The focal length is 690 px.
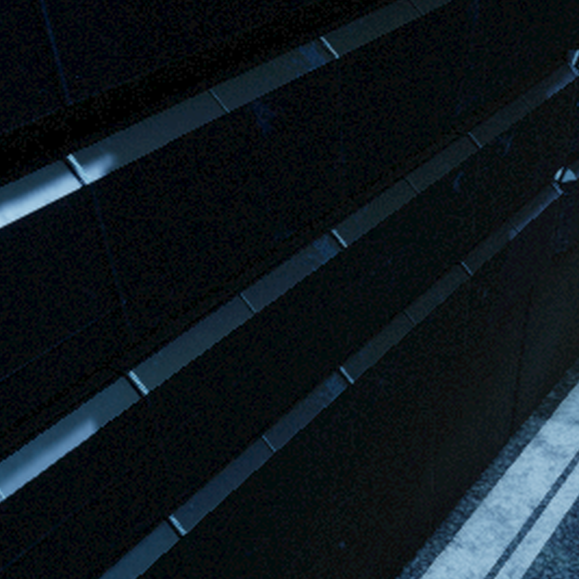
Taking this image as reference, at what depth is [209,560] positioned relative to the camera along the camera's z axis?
3599 millimetres

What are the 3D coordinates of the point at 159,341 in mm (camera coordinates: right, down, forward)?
(-605, 246, 3124)

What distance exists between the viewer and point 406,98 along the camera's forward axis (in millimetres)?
4041

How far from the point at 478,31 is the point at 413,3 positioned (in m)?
0.68

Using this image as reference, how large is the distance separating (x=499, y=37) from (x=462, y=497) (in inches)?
181

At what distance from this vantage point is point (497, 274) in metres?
5.77

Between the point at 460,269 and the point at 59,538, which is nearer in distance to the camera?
the point at 59,538

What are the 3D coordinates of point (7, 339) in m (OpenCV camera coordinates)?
(-0.99, 0.17, 2.30)

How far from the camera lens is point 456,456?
22.5 feet

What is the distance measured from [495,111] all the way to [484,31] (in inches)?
30.9

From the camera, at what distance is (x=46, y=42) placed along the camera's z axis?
7.31ft

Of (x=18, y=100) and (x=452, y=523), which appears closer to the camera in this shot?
(x=18, y=100)

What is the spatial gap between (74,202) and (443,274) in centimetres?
336

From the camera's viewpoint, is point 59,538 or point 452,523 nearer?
point 59,538

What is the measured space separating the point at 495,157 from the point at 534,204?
1.16 m

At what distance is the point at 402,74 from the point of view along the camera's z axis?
13.0 feet

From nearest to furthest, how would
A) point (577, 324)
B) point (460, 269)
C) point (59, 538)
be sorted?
point (59, 538) < point (460, 269) < point (577, 324)

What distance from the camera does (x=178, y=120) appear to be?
9.22ft

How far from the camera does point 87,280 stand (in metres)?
2.54

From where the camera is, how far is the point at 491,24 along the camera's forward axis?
181 inches

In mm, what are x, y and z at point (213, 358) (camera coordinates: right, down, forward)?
(-369, 337, 3239)

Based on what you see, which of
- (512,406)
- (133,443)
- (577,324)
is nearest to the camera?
(133,443)

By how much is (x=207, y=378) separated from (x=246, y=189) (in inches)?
34.2
